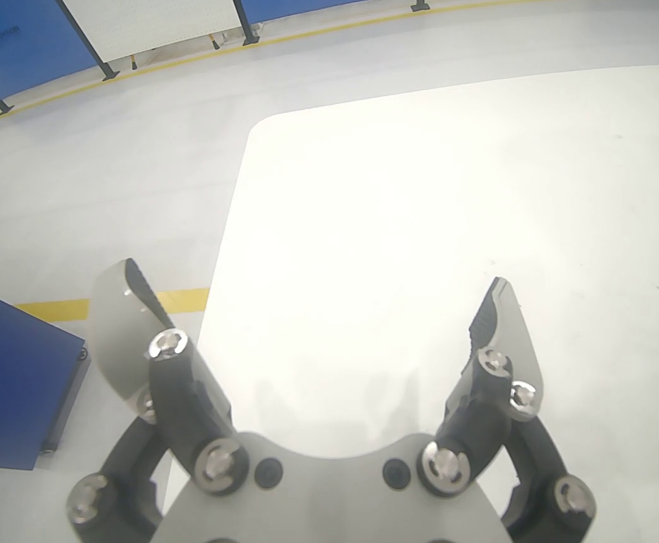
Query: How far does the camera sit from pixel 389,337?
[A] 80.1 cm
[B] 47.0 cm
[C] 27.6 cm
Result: C
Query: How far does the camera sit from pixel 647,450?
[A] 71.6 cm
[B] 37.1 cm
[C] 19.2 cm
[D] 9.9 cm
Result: C
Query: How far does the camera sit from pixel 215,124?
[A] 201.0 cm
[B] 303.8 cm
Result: A
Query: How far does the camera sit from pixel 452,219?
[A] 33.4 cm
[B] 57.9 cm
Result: A
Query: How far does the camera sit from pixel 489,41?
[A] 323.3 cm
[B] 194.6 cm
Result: B
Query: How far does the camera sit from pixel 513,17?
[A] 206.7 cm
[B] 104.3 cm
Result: A
